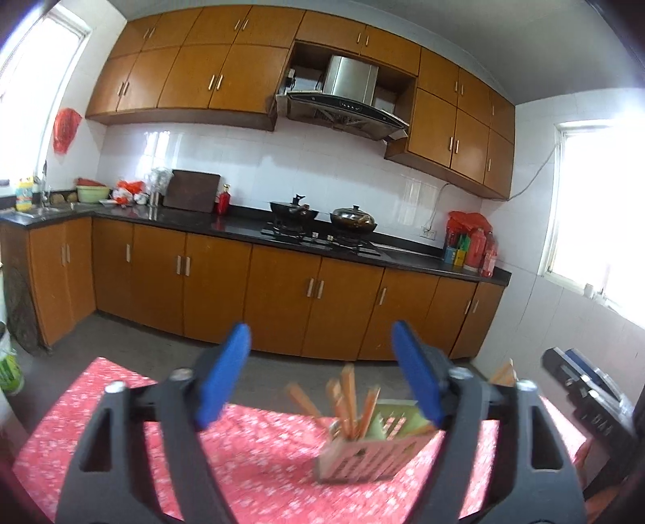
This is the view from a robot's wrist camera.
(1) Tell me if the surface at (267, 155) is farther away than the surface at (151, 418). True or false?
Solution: true
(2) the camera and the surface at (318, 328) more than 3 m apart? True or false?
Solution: false
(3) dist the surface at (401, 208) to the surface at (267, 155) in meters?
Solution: 1.13 m
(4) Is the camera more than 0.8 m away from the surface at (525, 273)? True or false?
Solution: true
